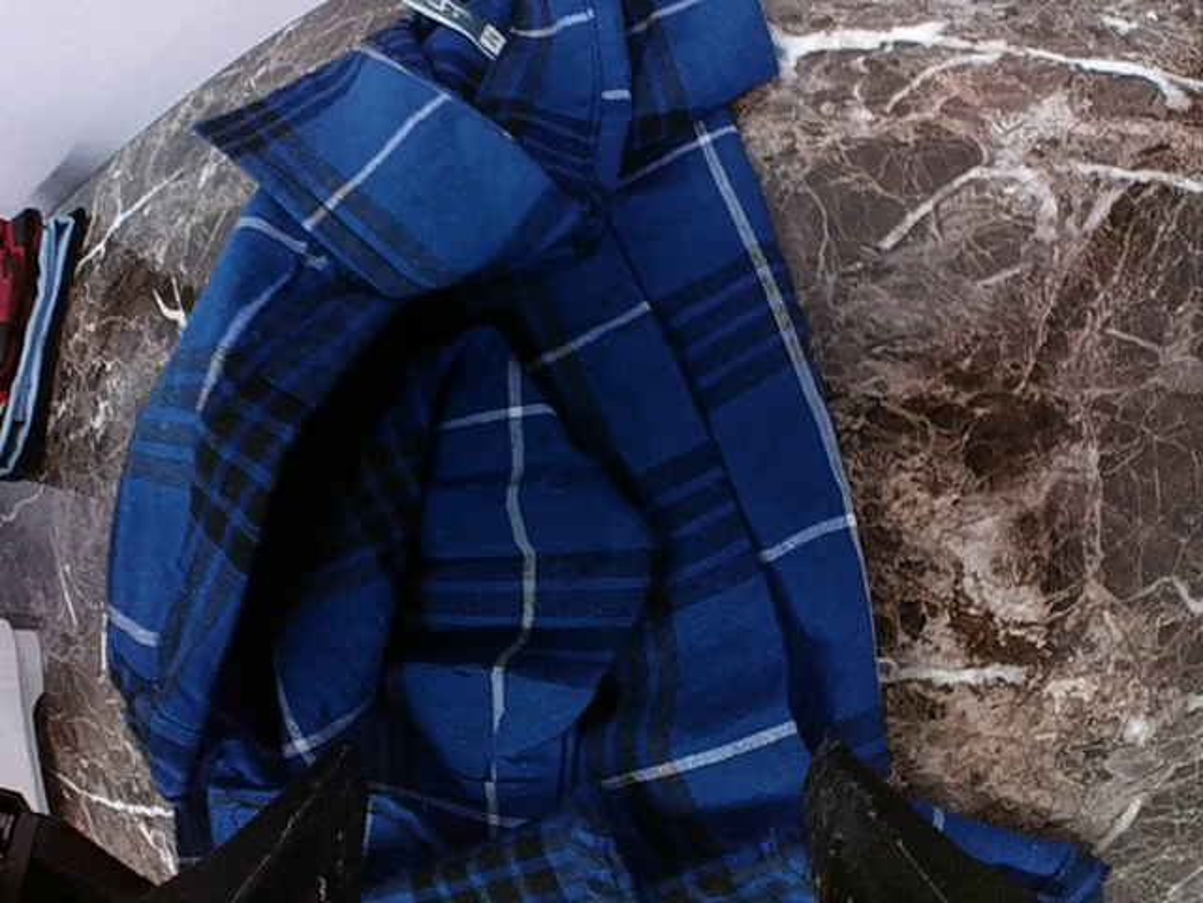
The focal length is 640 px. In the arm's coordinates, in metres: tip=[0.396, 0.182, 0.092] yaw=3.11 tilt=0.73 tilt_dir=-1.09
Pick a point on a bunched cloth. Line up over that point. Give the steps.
Bunched cloth: at (510, 567)
Spot straight below the gripper: (682, 707)
Error right in the picture ~ -0.050 m
Error up in the picture ~ 0.034 m
Picture right, in the arm's axes = (cos(yaw), sin(yaw)) = (cos(3.11), sin(3.11)) = (-1.000, 0.032)
Picture up, in the arm's axes = (-sin(yaw), cos(yaw)) = (-0.032, -1.000)
Move = error right * picture right + error up * picture up = -0.050 * (-1.000, 0.032) + 0.034 * (-0.032, -1.000) = (0.049, -0.036) m
Goal = tip + move = (0.396, 0.182) + (0.049, -0.036) = (0.445, 0.146) m
Distance to move = sqrt(0.049**2 + (-0.036)**2) = 0.061 m
Lined up before the move (within 0.02 m)? 0.061 >= 0.02, so no
